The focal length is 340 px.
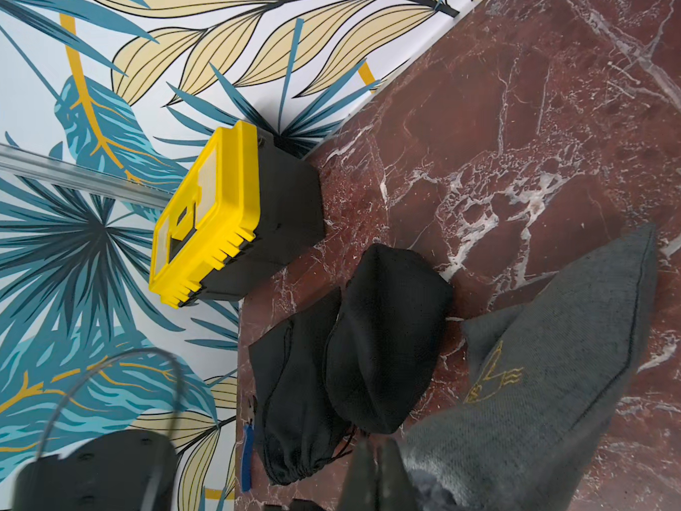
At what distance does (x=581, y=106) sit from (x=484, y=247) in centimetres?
15.4

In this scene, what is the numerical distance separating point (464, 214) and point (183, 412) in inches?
26.68

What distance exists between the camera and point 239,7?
468 millimetres

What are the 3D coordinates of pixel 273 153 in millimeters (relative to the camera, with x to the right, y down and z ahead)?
(-103, -150, 558)

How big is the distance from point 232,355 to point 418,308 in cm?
60.5

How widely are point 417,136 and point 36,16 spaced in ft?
1.661

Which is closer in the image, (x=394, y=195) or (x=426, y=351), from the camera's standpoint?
(x=426, y=351)

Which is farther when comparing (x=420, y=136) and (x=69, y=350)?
(x=69, y=350)

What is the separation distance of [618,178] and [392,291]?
225 mm

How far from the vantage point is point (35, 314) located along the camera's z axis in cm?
64.1

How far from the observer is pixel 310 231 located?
56.8cm

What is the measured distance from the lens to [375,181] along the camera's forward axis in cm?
51.4

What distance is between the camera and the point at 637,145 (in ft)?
0.872

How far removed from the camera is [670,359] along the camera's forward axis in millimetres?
227

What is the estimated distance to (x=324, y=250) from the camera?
0.587m

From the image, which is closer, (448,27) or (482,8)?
(482,8)

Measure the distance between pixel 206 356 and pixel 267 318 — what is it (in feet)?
0.674

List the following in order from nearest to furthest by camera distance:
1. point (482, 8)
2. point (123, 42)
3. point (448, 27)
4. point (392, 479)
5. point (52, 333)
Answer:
1. point (392, 479)
2. point (482, 8)
3. point (448, 27)
4. point (123, 42)
5. point (52, 333)

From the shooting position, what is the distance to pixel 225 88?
577 mm

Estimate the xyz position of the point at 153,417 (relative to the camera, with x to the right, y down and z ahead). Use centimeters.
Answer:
(-36.1, 29.7, 69.7)

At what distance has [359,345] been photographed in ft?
1.068

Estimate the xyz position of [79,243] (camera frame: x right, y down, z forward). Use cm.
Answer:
(-50.2, -2.0, 71.6)

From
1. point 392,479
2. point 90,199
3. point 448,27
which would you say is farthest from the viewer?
point 90,199
